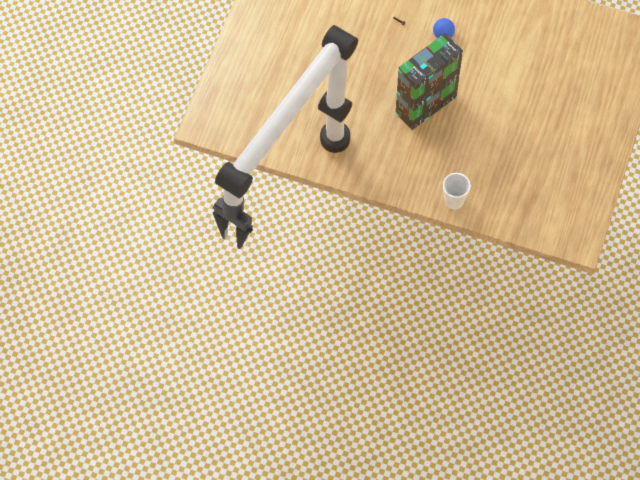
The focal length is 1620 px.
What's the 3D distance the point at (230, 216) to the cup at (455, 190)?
around 0.63 m
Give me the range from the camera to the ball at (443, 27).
around 4.05 m
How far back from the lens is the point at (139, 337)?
around 4.77 m
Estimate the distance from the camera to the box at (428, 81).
around 3.82 m
